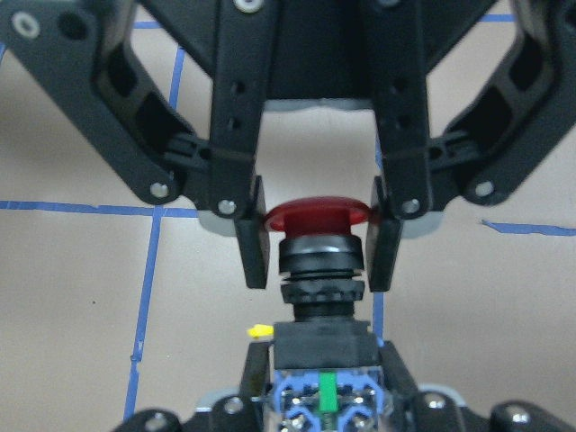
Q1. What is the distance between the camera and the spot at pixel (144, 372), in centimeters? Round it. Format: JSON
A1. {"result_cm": 42}

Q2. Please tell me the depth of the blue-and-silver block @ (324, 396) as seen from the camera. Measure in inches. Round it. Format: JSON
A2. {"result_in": 5}

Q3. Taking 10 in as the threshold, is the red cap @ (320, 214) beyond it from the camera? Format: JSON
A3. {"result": false}

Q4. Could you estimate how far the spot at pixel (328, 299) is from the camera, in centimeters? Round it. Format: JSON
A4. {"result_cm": 14}

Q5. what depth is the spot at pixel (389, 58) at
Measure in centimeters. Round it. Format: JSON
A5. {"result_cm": 9}

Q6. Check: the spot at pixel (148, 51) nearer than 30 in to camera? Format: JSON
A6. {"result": true}

